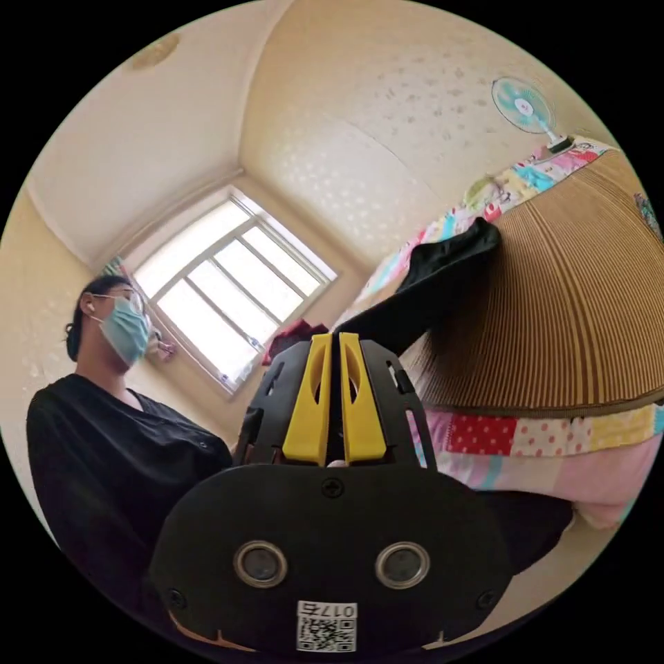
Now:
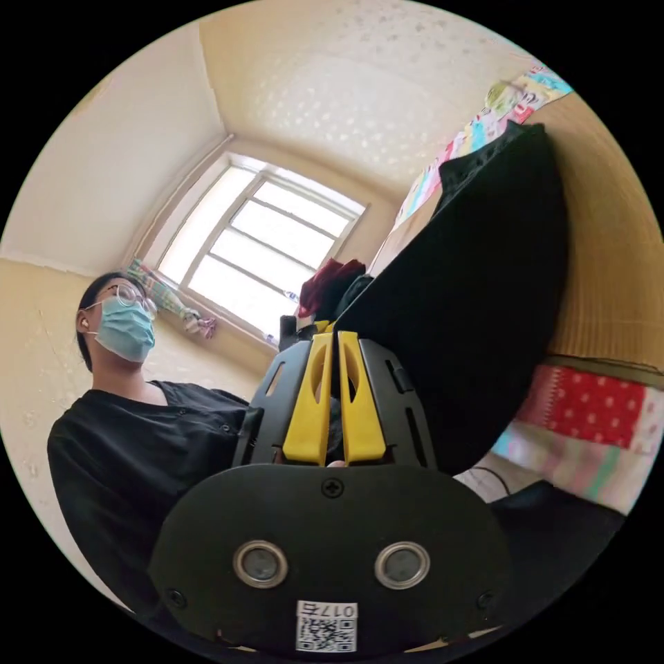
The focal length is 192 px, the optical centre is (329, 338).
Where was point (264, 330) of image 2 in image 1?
[220, 369]
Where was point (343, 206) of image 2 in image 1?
[318, 269]
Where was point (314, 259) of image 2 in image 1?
[282, 313]
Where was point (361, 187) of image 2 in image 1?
[338, 255]
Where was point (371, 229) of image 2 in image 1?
[338, 295]
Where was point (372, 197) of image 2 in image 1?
[345, 266]
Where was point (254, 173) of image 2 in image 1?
[249, 215]
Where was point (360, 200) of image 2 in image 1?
[334, 267]
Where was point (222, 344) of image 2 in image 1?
[177, 372]
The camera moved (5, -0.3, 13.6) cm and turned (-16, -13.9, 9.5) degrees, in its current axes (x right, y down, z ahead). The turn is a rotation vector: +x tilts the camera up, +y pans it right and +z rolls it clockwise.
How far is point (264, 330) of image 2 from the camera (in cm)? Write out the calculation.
Match in image 1: (220, 369)
Lens distortion: too large to triangulate
Depth: about 244.7 cm
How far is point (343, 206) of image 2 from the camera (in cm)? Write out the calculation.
Match in image 1: (318, 269)
Lens distortion: too large to triangulate
Depth: about 239.5 cm
